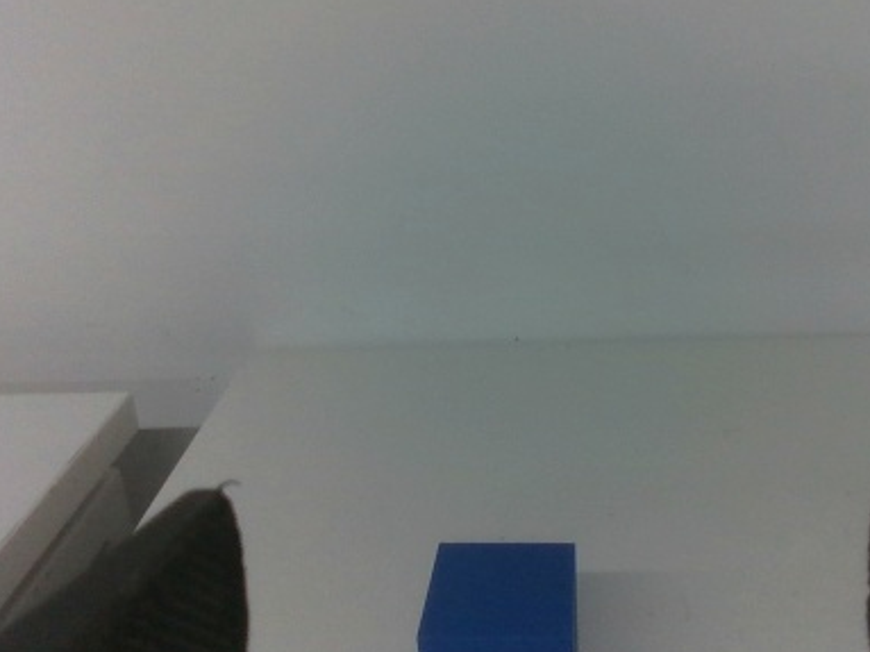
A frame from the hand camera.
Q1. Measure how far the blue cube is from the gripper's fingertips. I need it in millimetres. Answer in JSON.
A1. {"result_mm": 241}

